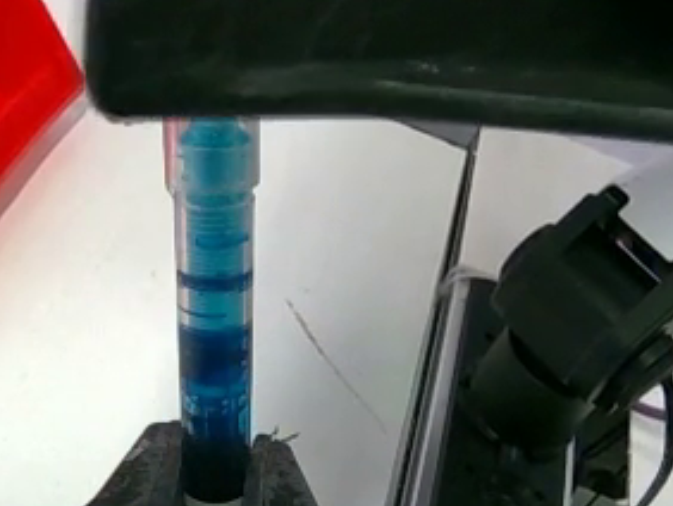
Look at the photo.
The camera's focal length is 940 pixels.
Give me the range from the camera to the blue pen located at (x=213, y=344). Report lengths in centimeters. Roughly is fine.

12 centimeters

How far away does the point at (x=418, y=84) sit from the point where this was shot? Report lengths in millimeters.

92 millimeters

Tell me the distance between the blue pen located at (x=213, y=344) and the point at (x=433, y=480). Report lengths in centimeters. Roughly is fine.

39 centimeters

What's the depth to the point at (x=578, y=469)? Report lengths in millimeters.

532 millimeters

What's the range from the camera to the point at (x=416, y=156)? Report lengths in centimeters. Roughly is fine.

69 centimeters

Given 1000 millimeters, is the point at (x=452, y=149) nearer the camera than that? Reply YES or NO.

YES

